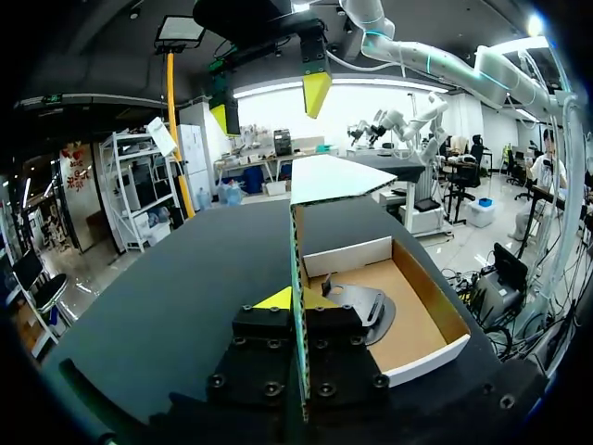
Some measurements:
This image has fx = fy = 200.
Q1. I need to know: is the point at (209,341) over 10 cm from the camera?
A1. Yes

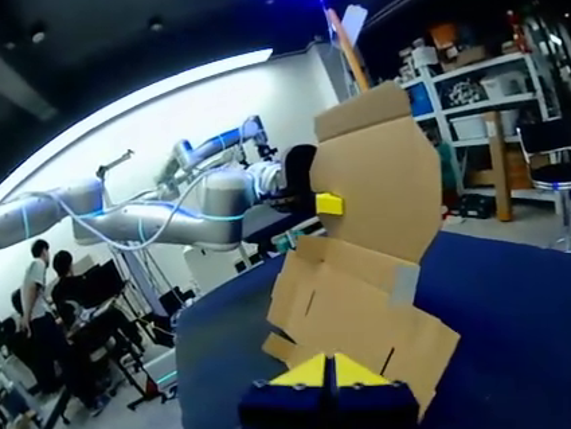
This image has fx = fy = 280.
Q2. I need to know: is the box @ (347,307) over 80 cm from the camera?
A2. No

